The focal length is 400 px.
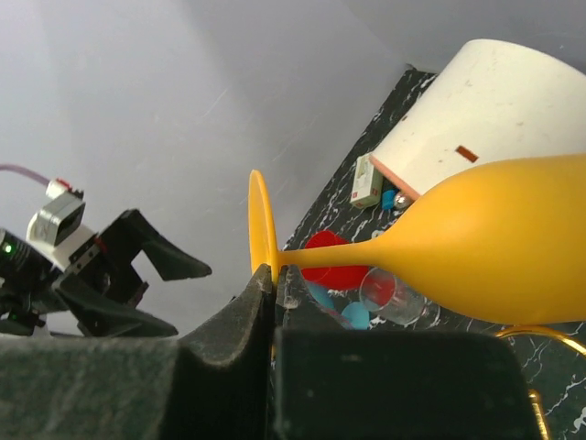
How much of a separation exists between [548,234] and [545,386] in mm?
392

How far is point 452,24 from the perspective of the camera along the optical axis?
2.151ft

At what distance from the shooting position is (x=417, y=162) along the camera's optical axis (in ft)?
1.302

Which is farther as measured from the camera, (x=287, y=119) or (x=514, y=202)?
(x=287, y=119)

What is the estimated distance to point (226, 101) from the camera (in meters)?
0.860

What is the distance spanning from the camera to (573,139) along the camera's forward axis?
1.107 feet

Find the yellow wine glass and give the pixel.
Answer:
[541,238]

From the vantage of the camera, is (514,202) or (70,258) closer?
(514,202)

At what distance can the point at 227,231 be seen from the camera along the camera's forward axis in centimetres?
99.1

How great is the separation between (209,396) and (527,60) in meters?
0.416

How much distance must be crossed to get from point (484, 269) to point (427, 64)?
0.825 m

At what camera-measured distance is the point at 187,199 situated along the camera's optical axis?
36.33 inches

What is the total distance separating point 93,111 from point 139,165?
13.6 centimetres

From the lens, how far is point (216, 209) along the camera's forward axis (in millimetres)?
956

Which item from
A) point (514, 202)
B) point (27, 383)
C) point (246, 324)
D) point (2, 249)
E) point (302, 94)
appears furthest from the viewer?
point (302, 94)

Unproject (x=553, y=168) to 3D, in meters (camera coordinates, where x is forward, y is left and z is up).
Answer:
(0.166, -0.111, 0.022)

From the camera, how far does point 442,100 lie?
0.408m

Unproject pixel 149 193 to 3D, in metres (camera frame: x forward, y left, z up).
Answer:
(0.889, 0.320, 0.058)
